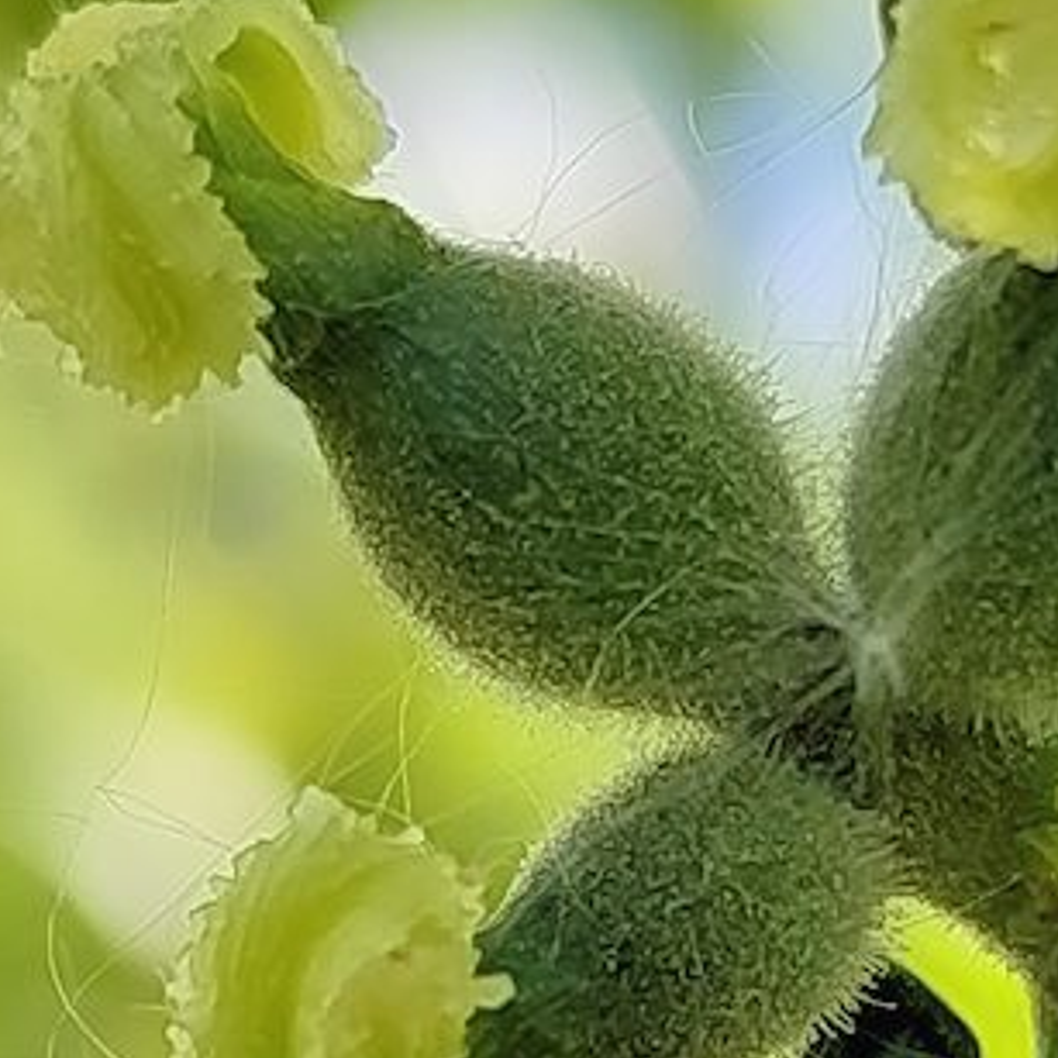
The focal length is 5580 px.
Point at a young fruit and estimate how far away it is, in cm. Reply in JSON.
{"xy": [549, 466], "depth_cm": 8.2}
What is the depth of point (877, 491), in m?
0.083
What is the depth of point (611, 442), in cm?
8.2
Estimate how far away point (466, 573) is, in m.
0.083
